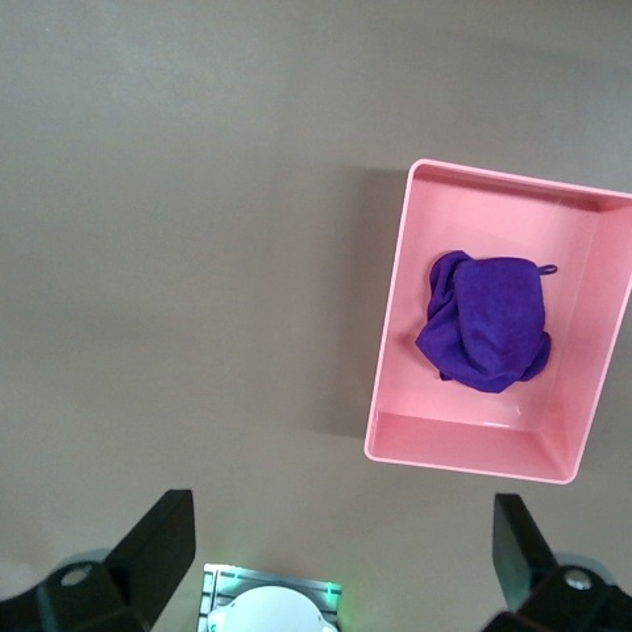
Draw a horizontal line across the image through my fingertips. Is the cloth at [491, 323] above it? Yes.
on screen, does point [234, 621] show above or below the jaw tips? Point [234, 621] appears below the jaw tips in the photo.
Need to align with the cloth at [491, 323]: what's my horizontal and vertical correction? Approximately 14.0 cm to the right and 0.5 cm up.
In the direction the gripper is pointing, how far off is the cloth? The cloth: 42.1 cm.
